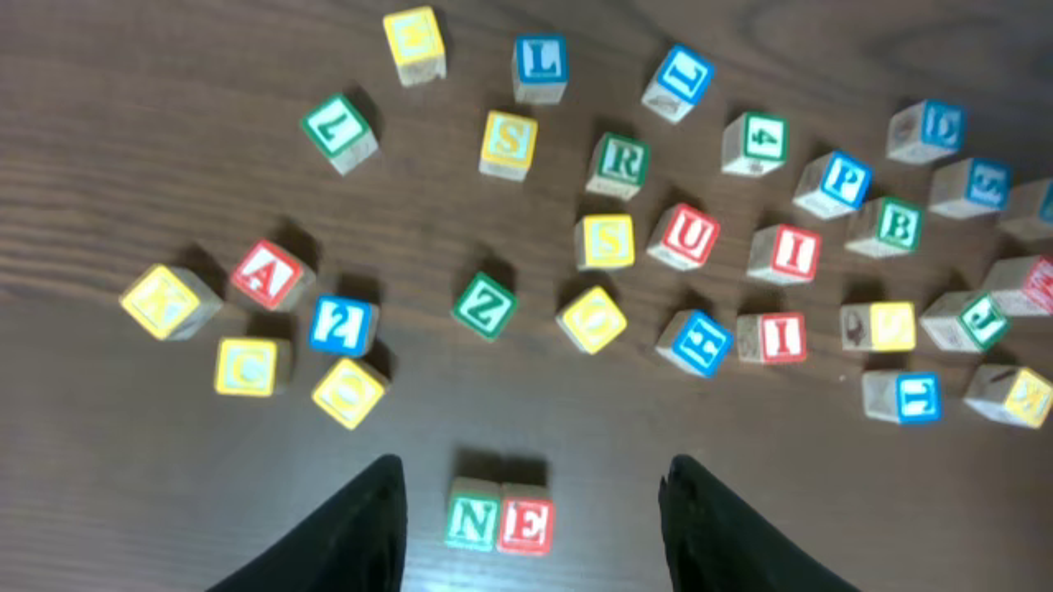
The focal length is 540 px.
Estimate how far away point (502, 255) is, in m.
0.344
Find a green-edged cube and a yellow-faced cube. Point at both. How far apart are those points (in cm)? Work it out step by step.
Green-edged cube: pixel (484, 309), depth ≈ 31.1 cm
Yellow-faced cube: pixel (349, 392), depth ≈ 30.0 cm
Gap in the image plane ≈ 8.8 cm
Depth gap = 31.1 − 30.0 = 1.1 cm
Distance = √(gap in the image plane² + depth gap²) = √(8.8² + 1.1²) = 8.9 cm
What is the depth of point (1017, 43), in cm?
40.2
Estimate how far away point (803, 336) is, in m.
0.335
